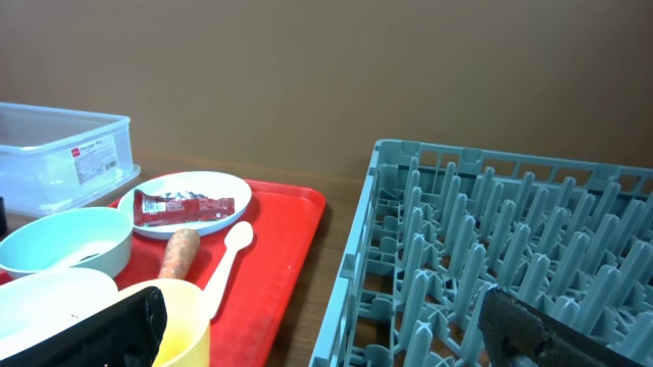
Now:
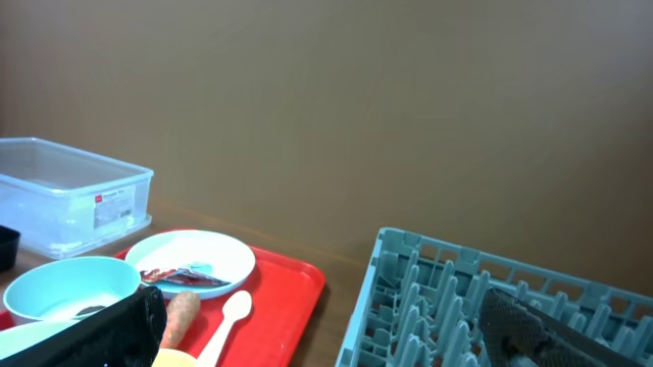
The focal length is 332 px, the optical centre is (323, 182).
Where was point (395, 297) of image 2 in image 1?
[399, 207]
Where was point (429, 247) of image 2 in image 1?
[429, 153]
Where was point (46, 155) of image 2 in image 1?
[13, 118]
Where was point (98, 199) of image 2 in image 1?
[75, 152]
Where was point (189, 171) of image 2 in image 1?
[169, 114]
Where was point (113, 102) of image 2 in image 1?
[70, 50]
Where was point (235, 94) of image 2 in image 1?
[198, 18]
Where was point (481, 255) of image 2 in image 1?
[483, 153]
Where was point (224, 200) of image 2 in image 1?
[212, 138]
